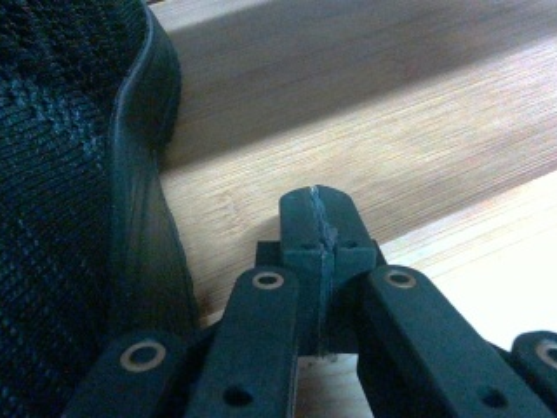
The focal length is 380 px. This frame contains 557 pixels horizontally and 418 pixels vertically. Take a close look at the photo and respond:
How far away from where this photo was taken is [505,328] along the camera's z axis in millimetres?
99

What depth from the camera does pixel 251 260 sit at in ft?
0.377

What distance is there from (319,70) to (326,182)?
0.198 ft

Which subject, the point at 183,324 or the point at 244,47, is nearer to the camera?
the point at 183,324

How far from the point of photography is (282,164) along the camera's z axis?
135 mm

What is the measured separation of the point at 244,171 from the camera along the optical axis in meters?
0.135

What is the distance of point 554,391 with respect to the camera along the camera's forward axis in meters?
0.049

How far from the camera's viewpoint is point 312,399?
83mm

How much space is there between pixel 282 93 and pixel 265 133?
0.077 feet

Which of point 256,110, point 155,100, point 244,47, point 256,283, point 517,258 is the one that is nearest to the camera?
point 256,283

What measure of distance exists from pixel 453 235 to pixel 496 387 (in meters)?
0.073

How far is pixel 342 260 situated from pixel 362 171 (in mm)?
61

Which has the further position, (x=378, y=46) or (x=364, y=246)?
(x=378, y=46)

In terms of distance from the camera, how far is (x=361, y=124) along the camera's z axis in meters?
0.142

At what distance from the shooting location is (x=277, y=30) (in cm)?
18.2

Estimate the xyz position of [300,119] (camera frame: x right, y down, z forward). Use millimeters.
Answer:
(8, -35, 146)

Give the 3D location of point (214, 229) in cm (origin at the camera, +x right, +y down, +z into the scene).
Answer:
(-2.1, 0.6, 12.2)
